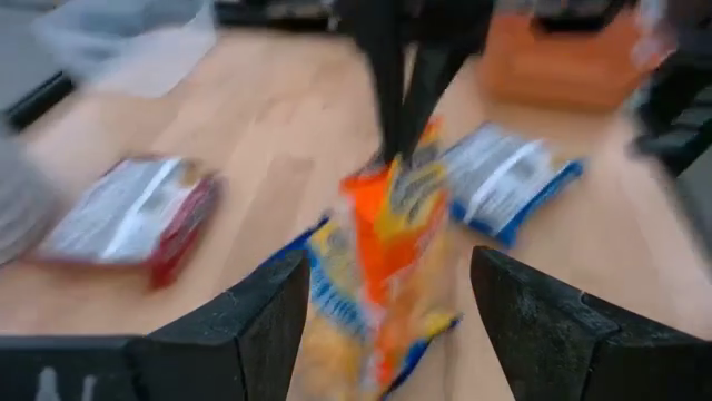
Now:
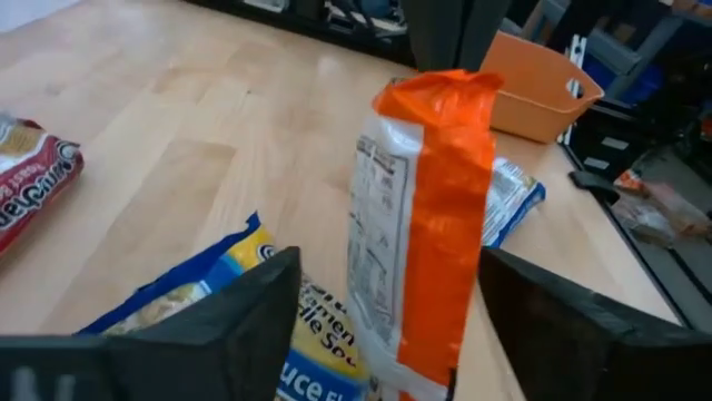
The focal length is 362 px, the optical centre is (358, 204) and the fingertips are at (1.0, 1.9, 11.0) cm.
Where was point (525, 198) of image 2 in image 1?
[552, 179]
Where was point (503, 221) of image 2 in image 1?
[522, 203]
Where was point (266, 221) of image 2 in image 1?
[335, 214]
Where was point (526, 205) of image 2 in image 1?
[555, 184]
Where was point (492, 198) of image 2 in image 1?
[510, 186]
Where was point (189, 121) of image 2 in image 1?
[282, 142]
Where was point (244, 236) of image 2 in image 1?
[317, 229]
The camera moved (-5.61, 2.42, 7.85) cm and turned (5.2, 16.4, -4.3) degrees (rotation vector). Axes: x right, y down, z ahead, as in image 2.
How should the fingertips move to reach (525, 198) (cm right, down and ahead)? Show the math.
In image 1: (552, 179)
Lens distortion: small
Corrected for the turn = (552, 179) rotated by (-5.2, -16.4, 4.3) degrees = (433, 222)
Disparity in x = 433 − 525 = -92 px
Pixels from centre = 433 − 358 = 75 px
Depth = (focal length × move right − pixels from centre × move ahead) / disparity = (362 × (-5.61) − 75 × 7.85) / (-92) = (-2030.82 − 588.75) / (-92) = -2619.57 / (-92) = 28.5 cm
Right of the camera ≈ 13.3 cm
Down from the camera ≈ -0.4 cm
Offset = (right, down, depth) − fingertips = (13.3, -0.4, 28.5) − (1.0, 1.9, 11.0) = (12.3, -2.3, 17.5) cm
Would the fingertips close on that exact spot? no
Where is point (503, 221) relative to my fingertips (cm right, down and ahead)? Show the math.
In image 1: (522, 203)
Lens distortion: small
Corrected for the turn = (522, 203) rotated by (-5.2, -16.4, 4.3) degrees = (408, 243)
Disparity in x = 408 − 503 = -95 px
Pixels from centre = 408 − 358 = 50 px
Depth = (focal length × move right − pixels from centre × move ahead) / disparity = (362 × (-5.61) − 50 × 7.85) / (-95) = (-2030.82 − 392.5) / (-95) = -2423.32 / (-95) = 25.5 cm
Right of the camera = (x − centre x) × depth / focal length = (503 − 358) × 25.5 / 362 = 10.2 cm
Down from the camera = (y − centre y) × depth / focal length = (221 − 204) × 25.5 / 362 = 1.2 cm
Offset = (right, down, depth) − fingertips = (10.2, 1.2, 25.5) − (1.0, 1.9, 11.0) = (9.2, -0.7, 14.5) cm
Would the fingertips close on that exact spot? no
